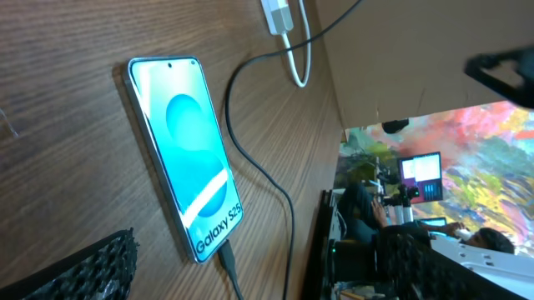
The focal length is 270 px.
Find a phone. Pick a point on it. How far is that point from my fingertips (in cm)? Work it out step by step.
Where the fingertips would meet: pixel (264, 246), depth ≈ 9.5 cm
Phone: pixel (165, 80), depth ≈ 18.1 cm
Ahead = object depth - fingertip depth = 18.1 - 9.5 = 8.6 cm
Right of the fingertips ≈ -6.7 cm
Down from the fingertips ≈ -8.1 cm
Total distance = √(ahead² + right² + down²) = √(8.6² + (-6.7)² + (-8.1)²) = 13.6 cm
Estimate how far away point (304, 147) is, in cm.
46.6
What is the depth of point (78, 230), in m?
0.13
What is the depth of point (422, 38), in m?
0.70
